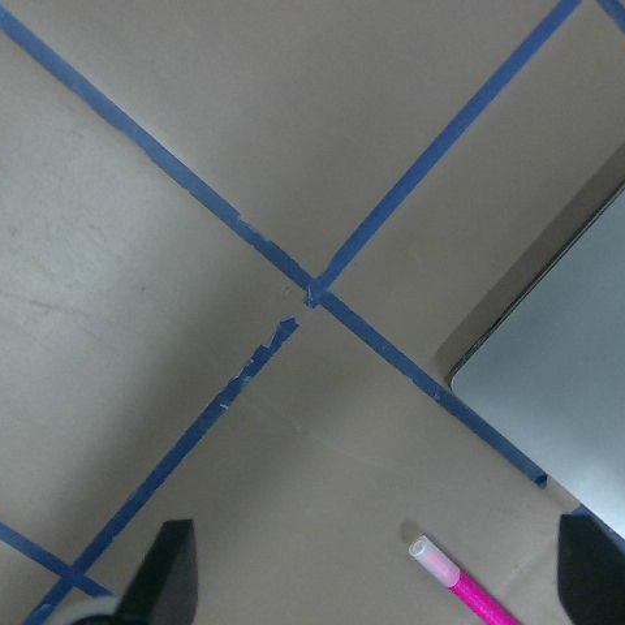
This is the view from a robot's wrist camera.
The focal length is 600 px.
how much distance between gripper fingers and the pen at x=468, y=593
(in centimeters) 29.0
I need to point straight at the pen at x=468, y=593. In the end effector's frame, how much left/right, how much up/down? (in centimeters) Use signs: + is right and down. 8.1, 15.7
